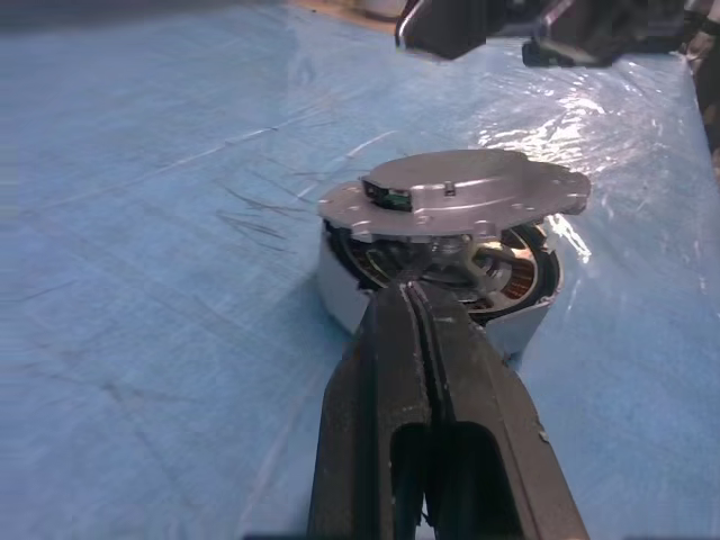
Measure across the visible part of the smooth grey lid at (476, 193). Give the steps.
Physical size ~ 9.3 cm
Opposite edges: (327, 193), (590, 193)
Size in pixels = 590 - 327 = 263 px
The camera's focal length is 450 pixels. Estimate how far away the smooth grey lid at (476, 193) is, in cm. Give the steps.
Depth = focal length * physical size / size in pixels = 450 * 9.3 / 263 = 15.9 cm
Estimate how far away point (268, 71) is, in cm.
40.5
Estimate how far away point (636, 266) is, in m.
0.24
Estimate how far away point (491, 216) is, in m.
0.14
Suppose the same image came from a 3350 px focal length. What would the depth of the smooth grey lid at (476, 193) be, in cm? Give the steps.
Depth = focal length * physical size / size in pixels = 3350 * 9.3 / 263 = 118.5 cm
